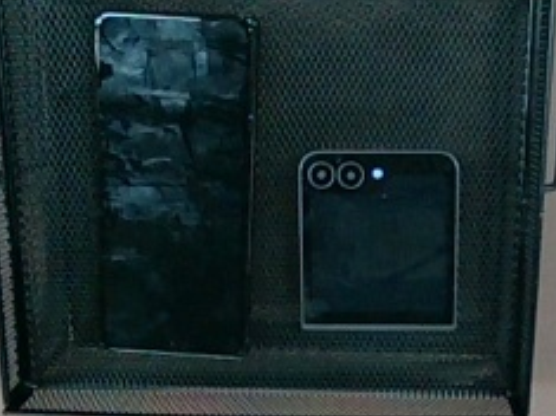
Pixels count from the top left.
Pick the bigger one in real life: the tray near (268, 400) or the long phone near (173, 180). the tray
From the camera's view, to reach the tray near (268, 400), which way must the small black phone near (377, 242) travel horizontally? left
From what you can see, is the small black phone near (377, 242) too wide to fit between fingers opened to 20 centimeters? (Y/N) N
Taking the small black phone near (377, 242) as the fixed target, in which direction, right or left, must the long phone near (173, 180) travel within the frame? right
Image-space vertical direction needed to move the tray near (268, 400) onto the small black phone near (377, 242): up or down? up
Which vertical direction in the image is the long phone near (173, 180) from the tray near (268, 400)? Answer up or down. up
